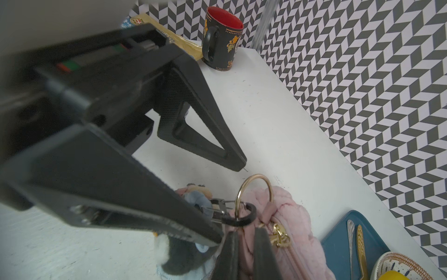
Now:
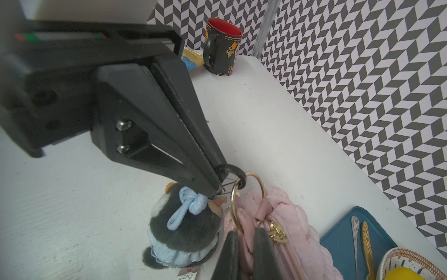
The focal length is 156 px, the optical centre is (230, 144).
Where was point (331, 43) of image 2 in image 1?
[334, 41]
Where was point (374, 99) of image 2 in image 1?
[374, 102]
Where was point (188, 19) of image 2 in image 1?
[185, 6]
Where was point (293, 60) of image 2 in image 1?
[294, 56]
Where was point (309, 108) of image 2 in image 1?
[308, 107]
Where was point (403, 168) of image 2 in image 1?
[396, 172]
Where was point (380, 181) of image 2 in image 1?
[373, 183]
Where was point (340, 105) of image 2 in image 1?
[340, 106]
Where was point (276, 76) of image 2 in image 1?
[276, 71]
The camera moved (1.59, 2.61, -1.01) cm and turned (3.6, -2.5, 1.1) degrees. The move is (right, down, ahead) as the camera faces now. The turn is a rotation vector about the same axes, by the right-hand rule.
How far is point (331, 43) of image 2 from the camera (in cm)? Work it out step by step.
Match in image 1: (334, 41)
Lens distortion: small, but non-square pixels can throw off triangulation
Depth by eye ≈ 46.0 cm
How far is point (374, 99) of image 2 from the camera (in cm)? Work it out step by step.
Match in image 1: (374, 102)
Lens distortion: small
Corrected for the turn = (374, 102) rotated by (-3.6, 2.5, -1.1) degrees = (384, 108)
Parallax in x = 384 − 374 = 10 px
Pixels from centre = 384 − 230 = 154 px
Depth = (focal length × move right − pixels from centre × move ahead) ÷ parallax = (156 × 1.59 − 154 × (-1.01)) ÷ 10 = (248.04 − (-155.54)) ÷ 10 = 403.58 ÷ 10 = 40.4 cm
